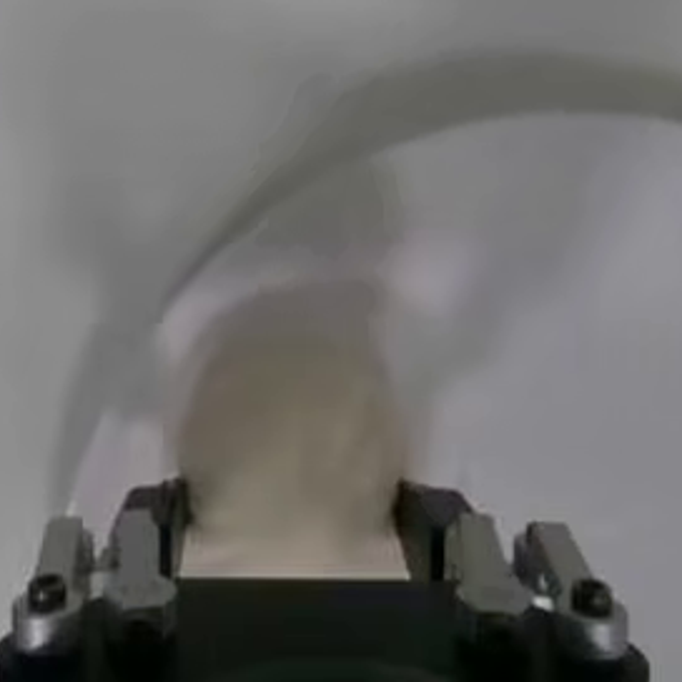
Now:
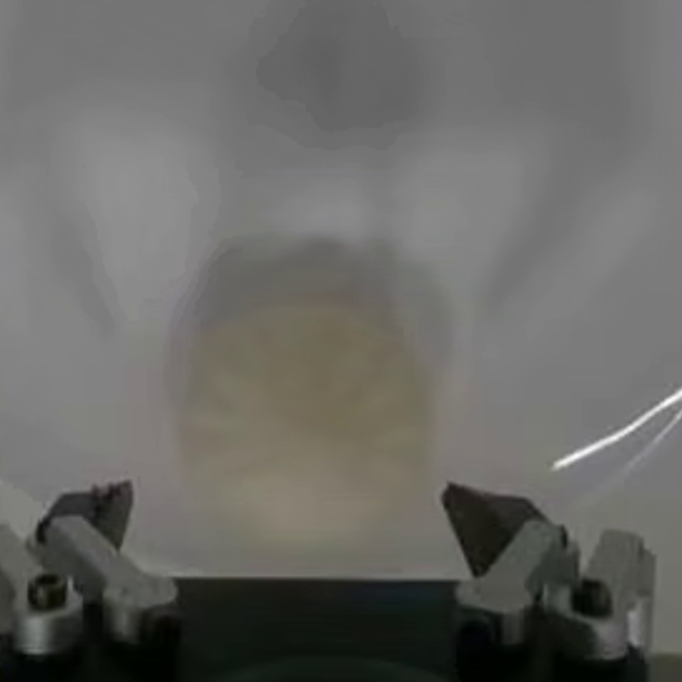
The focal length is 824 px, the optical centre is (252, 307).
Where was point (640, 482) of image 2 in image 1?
out of view
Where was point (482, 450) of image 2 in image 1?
out of view
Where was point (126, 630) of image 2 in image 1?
on the gripper
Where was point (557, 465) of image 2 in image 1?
out of view
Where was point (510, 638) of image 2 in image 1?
on the gripper
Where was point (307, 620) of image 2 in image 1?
on the gripper
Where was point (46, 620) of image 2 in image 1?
on the gripper
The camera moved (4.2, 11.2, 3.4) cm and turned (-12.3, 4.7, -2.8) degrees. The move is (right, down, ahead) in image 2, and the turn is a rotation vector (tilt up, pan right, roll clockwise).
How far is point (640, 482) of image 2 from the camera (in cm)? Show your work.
Same point in image 1: out of view, so can't triangulate
Estimated depth ≈ 30.8 cm
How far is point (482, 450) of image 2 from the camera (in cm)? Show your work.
Same point in image 1: out of view, so can't triangulate
Estimated depth ≈ 29.8 cm
